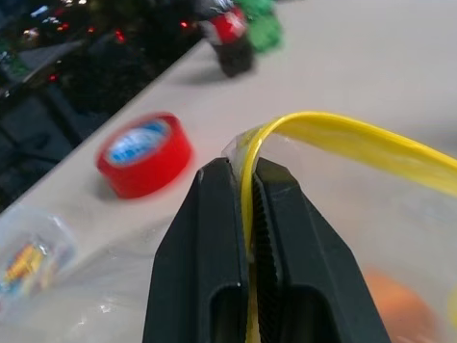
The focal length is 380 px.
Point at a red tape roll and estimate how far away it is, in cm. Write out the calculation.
Position in the image: (146, 154)
Opposite edges: (108, 179), (183, 131)
Apparent span = √((183 - 108)² + (179 - 131)²) = 89 px
True span ≈ 9.8 cm
Depth = focal length × true span / apparent span = 380 × 9.8 / 89 = 41.8 cm
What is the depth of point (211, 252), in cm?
6.3
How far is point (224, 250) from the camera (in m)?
0.063
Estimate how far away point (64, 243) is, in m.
0.385
